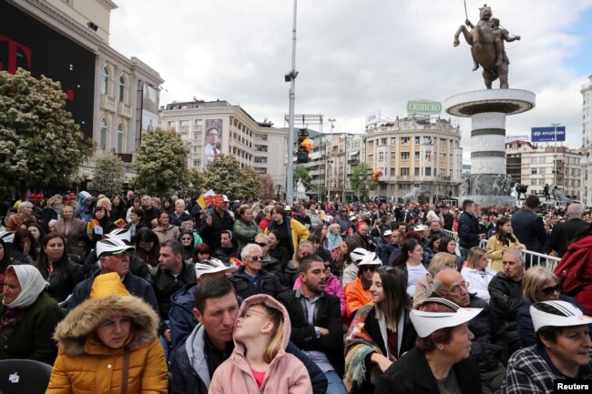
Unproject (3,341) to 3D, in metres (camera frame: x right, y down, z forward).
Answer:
(-2.41, 1.19, 3.34)

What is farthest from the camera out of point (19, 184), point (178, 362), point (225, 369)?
point (19, 184)

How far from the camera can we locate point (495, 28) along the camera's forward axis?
20828 mm

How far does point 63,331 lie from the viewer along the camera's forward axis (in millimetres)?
2664

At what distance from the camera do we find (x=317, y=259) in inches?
167

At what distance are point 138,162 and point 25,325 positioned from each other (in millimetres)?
32117

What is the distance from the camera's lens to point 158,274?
5078 millimetres

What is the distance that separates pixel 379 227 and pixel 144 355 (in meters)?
11.3

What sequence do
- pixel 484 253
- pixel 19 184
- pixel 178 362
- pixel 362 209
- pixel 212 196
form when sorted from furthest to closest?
pixel 362 209 → pixel 19 184 → pixel 212 196 → pixel 484 253 → pixel 178 362

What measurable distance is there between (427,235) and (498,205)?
14.2m

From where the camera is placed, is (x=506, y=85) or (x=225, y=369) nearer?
(x=225, y=369)

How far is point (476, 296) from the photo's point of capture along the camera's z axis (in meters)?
4.61

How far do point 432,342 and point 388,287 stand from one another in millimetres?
1077

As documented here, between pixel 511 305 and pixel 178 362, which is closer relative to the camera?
pixel 178 362

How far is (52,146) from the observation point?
19.7 m

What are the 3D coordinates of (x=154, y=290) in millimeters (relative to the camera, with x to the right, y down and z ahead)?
(-1729, 1145, 4949)

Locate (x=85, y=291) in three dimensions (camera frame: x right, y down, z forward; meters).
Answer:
(-2.11, 0.95, 4.05)

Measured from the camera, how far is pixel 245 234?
7926 mm

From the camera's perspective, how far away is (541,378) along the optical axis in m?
2.50

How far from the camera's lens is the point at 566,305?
270cm

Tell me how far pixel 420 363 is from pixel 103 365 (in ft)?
6.72

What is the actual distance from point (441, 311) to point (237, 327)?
4.16ft

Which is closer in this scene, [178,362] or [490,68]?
[178,362]
